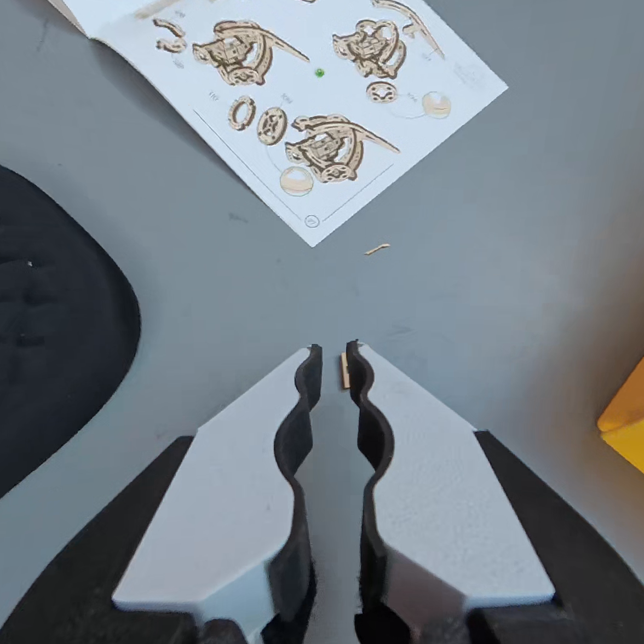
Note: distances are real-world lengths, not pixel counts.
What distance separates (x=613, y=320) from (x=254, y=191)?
6.64 inches

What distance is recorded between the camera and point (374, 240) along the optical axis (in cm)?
20.2

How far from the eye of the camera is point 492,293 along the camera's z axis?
0.638ft

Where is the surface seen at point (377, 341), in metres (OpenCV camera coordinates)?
(0.024, 0.009, 0.182)

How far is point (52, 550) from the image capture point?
14.3 cm

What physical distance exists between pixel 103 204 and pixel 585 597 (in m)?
0.211

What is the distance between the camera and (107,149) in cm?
21.1

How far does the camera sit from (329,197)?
20.8cm

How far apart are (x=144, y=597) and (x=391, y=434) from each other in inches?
2.15

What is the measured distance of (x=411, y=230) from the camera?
205mm

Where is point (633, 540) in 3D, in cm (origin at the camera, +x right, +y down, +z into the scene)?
(12.1, 8.4, 15.4)

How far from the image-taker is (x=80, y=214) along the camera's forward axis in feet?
0.646

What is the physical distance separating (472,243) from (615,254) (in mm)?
69

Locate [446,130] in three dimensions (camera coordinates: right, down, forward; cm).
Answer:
(6.2, -9.1, 22.8)

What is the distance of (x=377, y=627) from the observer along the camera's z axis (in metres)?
0.137

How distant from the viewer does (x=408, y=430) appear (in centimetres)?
9.3
